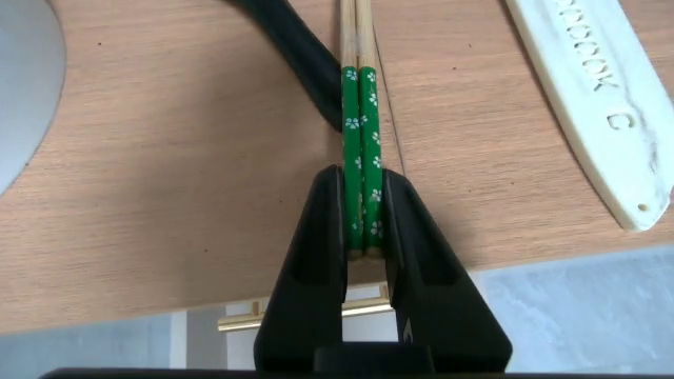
Input: Can you tell how far pixel 482,53 is from the camera (inches)?
Output: About 7.0 inches.
Input: Relative to the camera, is pixel 103,298 nearer than pixel 508,34? True or false?
Output: True.
Input: In the actual world, pixel 482,53 is how far from pixel 626,152 (inches)?
Output: Approximately 3.2 inches.
